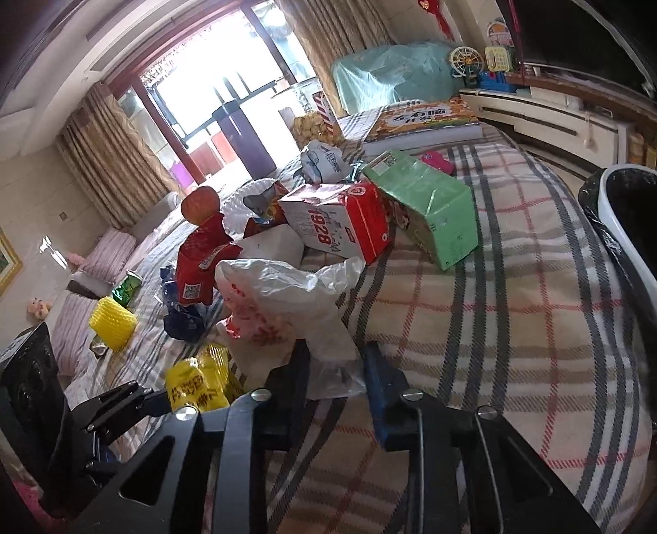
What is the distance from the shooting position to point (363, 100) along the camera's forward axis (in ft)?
5.459

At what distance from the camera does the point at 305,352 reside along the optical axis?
102 millimetres

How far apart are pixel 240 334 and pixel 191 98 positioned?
422.7 cm

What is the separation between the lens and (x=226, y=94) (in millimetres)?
2758

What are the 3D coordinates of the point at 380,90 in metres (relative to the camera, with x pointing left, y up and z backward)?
(-0.326, 1.345, -1.383)

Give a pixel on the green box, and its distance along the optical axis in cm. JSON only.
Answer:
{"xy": [431, 206], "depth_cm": 11.9}

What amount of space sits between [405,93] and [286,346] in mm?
1771

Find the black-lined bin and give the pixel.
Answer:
[624,214]

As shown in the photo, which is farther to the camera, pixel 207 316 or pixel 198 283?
pixel 207 316

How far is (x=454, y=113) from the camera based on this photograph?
0.882 ft

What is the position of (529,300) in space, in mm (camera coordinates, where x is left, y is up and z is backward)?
(-103, -9, -104)

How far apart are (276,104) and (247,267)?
0.436 m

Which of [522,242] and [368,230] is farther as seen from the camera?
[368,230]

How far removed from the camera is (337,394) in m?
0.117

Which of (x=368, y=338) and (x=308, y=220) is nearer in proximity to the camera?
(x=368, y=338)

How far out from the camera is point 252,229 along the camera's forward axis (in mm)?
218

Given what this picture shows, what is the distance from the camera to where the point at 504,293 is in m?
0.116

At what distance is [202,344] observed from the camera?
0.206 meters

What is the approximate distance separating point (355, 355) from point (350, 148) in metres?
0.387
